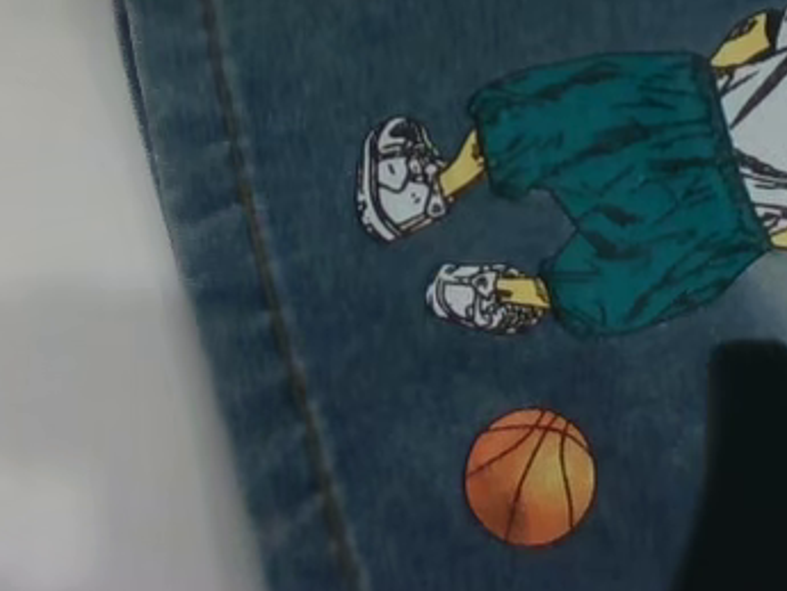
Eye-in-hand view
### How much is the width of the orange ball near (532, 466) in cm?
2.4 centimetres or so.

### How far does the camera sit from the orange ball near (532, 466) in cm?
That's 26.5 centimetres.

